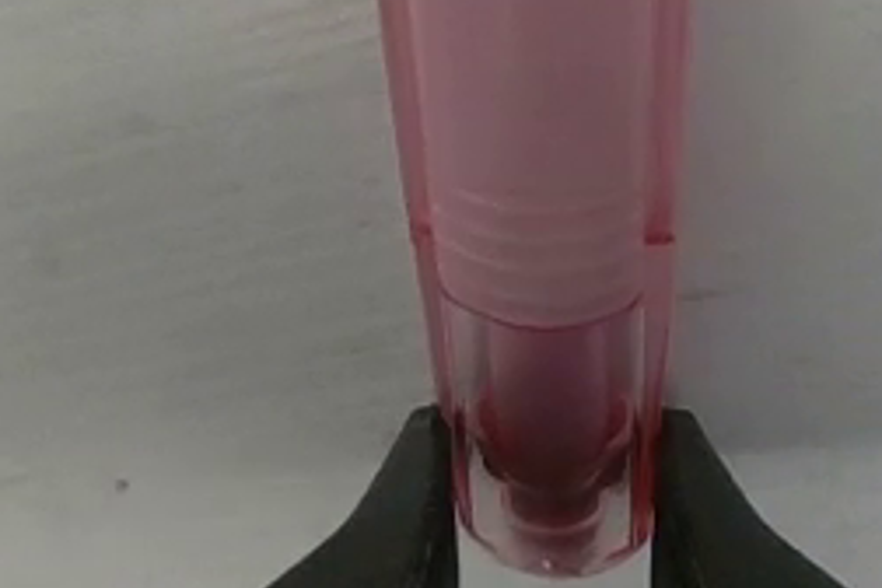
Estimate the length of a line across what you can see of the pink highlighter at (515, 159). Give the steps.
Real span ~ 2.6 cm
Opposite edges: (400, 159), (677, 159)
Span in the image = 677 - 400 = 277 px
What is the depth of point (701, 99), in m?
0.13
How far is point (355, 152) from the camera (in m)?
0.14
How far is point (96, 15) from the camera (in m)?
0.13
